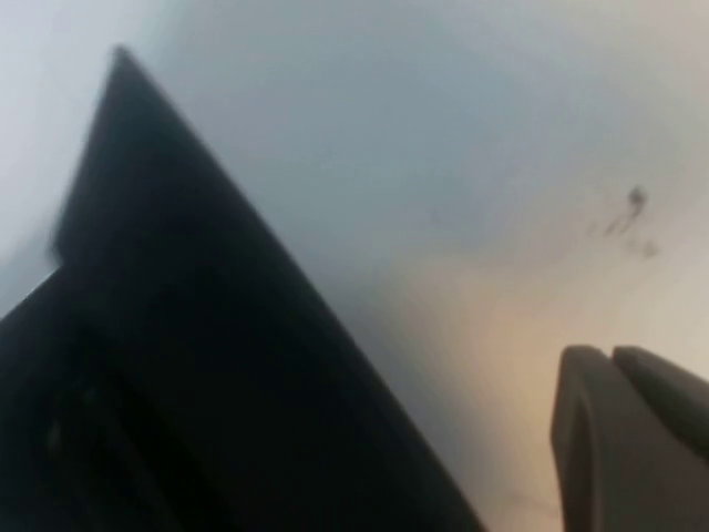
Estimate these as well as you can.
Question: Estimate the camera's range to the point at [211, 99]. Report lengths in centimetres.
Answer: 23.9

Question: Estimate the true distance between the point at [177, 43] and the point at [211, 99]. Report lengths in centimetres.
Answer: 2.4

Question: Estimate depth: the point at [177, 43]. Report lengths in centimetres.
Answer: 24.3

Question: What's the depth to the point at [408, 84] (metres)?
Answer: 0.218

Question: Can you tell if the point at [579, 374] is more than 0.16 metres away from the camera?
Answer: no

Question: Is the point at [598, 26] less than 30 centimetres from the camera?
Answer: yes

